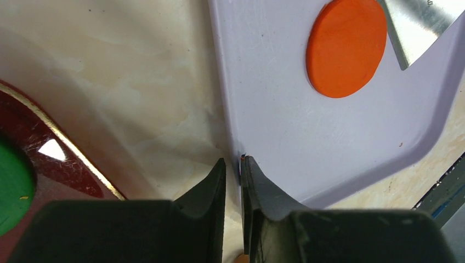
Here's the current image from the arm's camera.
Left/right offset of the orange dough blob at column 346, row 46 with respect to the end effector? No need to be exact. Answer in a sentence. It comes to 69 millimetres to the right.
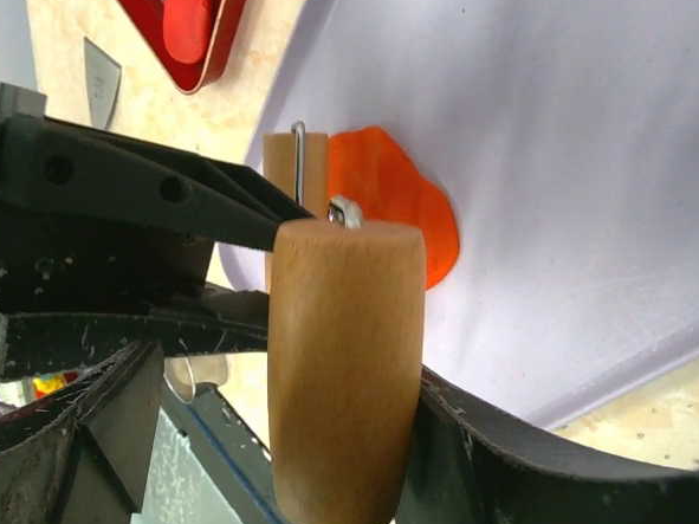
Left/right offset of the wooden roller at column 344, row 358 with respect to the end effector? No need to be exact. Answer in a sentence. It comes to 16 millimetres to the right.
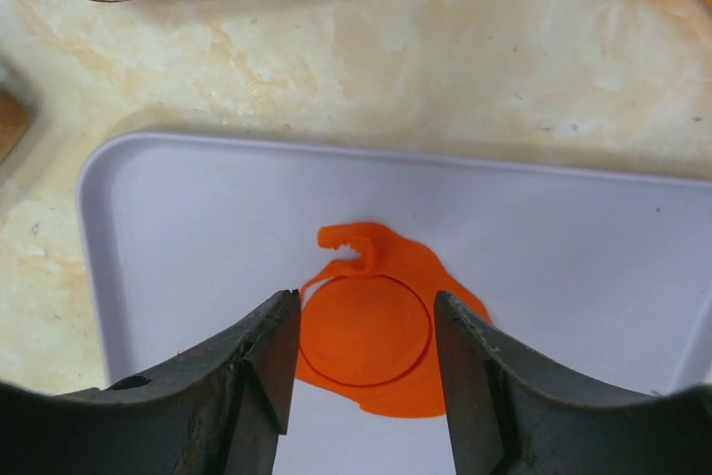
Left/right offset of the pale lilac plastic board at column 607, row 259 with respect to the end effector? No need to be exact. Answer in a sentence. It comes to 117 millimetres to the right.
